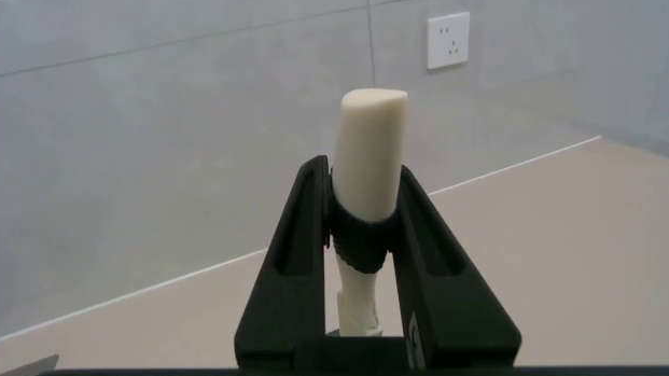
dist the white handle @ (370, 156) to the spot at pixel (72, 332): 69.5 cm
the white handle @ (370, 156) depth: 8.6 cm
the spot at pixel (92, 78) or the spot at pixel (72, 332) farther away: the spot at pixel (72, 332)
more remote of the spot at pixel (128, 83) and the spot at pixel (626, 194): the spot at pixel (626, 194)
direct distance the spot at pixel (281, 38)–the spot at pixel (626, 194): 75.6 cm
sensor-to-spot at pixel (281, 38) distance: 54.2 cm
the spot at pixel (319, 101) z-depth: 60.9 cm
